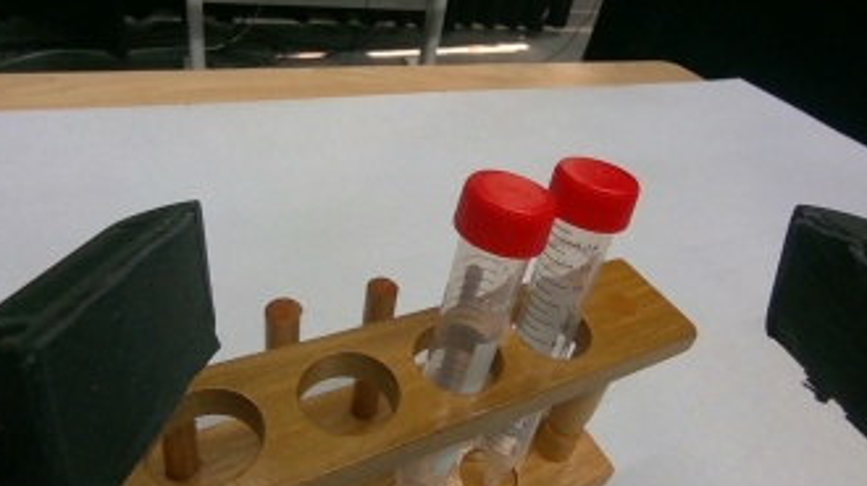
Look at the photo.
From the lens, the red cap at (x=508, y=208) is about 11.5 centimetres away.
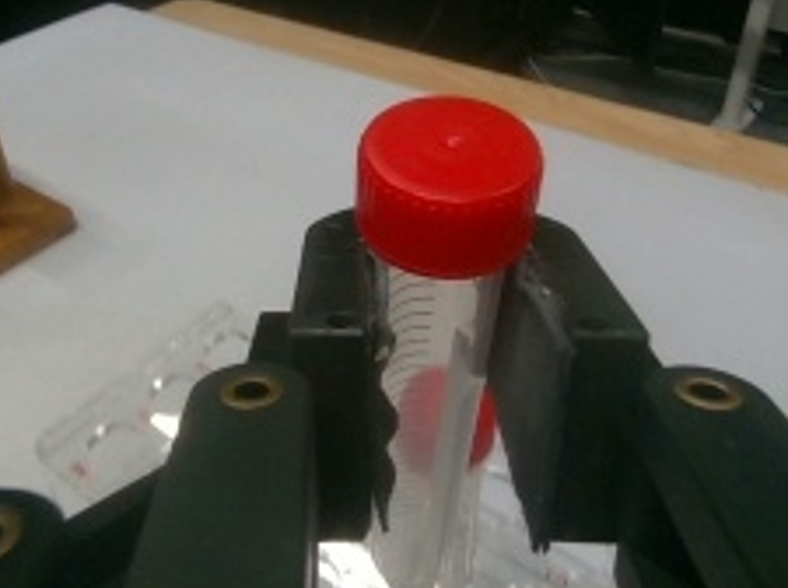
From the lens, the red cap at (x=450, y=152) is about 7.2 centimetres away.
